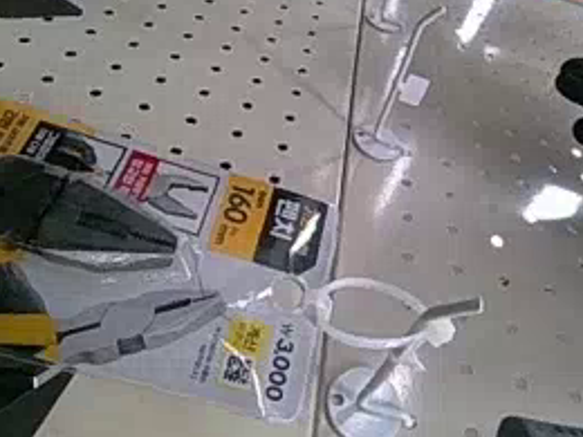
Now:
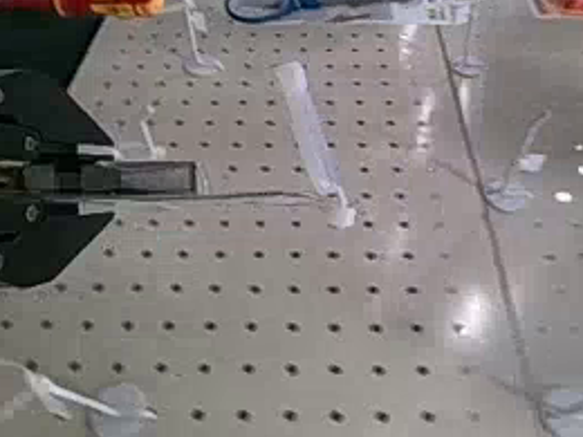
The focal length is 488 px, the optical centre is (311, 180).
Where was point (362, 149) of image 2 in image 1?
[224, 50]
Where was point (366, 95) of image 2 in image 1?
[256, 9]
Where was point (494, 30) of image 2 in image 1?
[426, 4]
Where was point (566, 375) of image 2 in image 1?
[378, 356]
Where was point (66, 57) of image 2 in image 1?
out of view
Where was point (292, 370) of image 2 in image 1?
out of view
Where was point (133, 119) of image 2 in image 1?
out of view
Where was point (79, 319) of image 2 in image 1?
out of view
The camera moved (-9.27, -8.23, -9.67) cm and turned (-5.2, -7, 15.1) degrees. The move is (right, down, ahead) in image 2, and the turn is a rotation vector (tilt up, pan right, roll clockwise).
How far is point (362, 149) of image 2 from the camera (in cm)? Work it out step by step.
Match in image 1: (224, 50)
Lens distortion: small
Without the rotation = (224, 50) rotated by (5.2, 7, -15.1) degrees = (246, 25)
Shift in y = 25 − 149 = -124 px
Pixels from centre = 25 − 180 = -155 px
Depth = (focal length × move down − pixels from centre × move ahead) / shift = (488 × (-8.23) − (-155) × (-9.67)) / (-124) = (-4016.24 − 1498.85) / (-124) = -5515.09 / (-124) = 44.5 cm
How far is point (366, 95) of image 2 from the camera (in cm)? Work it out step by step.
Match in image 1: (256, 9)
Lens distortion: small
Without the rotation = (256, 9) rotated by (5.2, 7, -15.1) degrees = (265, -26)
Shift in y = -26 − 95 = -121 px
Pixels from centre = -26 − 180 = -206 px
Depth = (focal length × move down − pixels from centre × move ahead) / shift = (488 × (-8.23) − (-206) × (-9.67)) / (-121) = (-4016.24 − 1992.02) / (-121) = -6008.26 / (-121) = 49.7 cm
